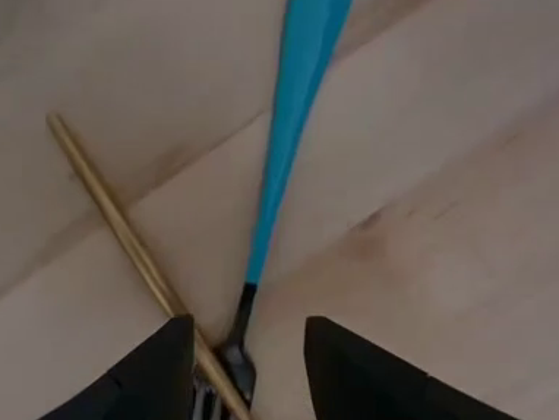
After turning the printed photo 360 degrees, which side of the gold fork at <125, 223> is the blue-handled fork at <286, 136> on, left or right?
right
For someone standing behind the camera and looking the same way, is the gold fork at <125, 223> to their left or right?
left
